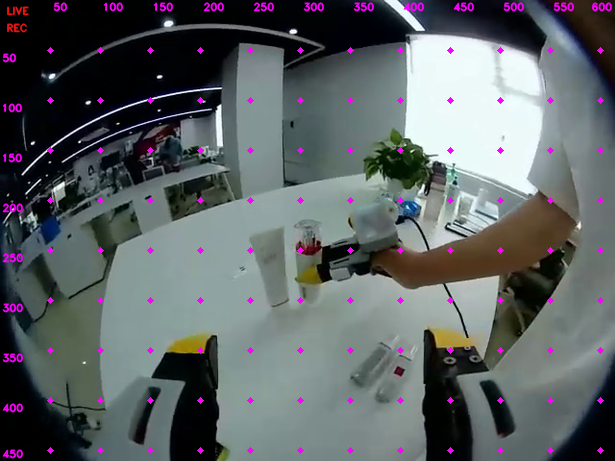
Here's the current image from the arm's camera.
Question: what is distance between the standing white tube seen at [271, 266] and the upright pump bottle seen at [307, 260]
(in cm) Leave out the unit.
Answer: 6

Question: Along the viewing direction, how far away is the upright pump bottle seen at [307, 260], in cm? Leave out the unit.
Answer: 35

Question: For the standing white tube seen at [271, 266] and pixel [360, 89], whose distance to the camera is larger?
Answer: pixel [360, 89]

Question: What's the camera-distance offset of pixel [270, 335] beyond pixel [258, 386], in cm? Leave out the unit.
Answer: 9

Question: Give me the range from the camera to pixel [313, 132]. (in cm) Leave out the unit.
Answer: 292

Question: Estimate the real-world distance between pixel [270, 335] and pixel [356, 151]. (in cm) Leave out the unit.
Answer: 271

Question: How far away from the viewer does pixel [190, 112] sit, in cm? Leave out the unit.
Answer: 413

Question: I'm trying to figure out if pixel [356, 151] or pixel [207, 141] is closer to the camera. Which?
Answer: pixel [356, 151]

